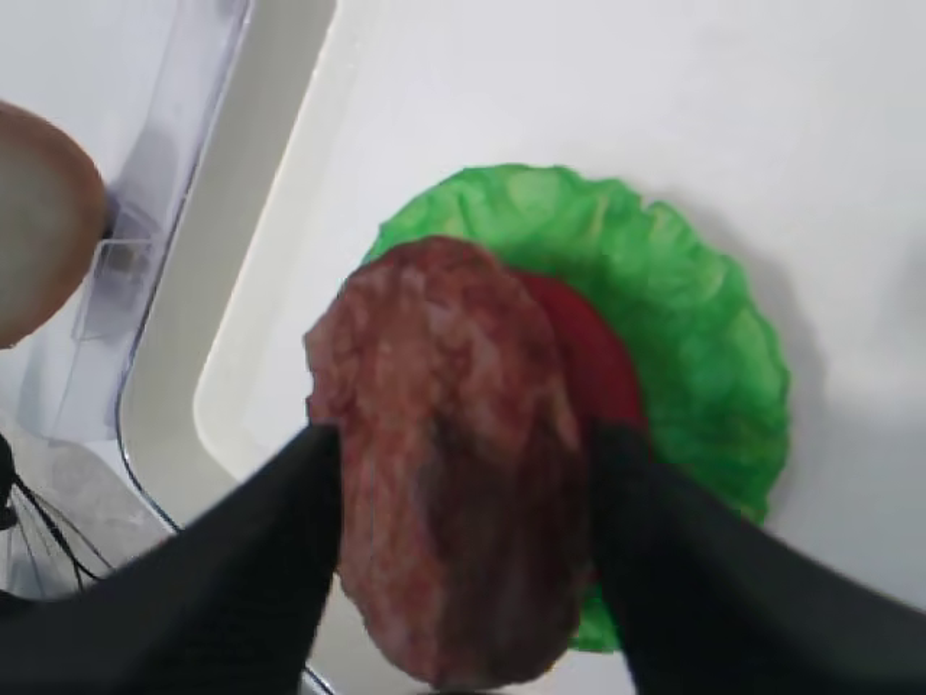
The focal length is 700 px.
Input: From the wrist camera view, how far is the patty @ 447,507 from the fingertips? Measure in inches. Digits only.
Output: 0.5
